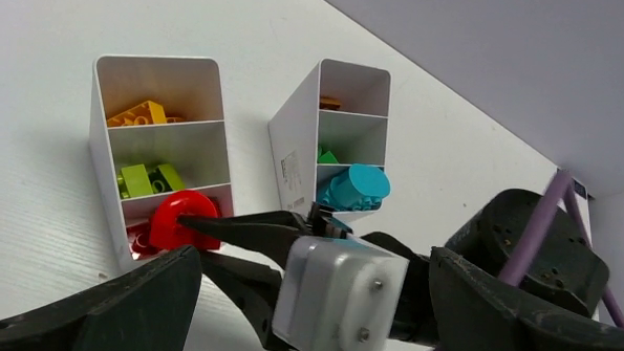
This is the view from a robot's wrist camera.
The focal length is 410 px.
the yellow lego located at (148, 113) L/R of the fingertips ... Left.
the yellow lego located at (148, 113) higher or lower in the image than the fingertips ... Higher.
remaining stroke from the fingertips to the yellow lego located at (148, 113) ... 21 centimeters.
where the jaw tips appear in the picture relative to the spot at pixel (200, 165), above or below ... Below.
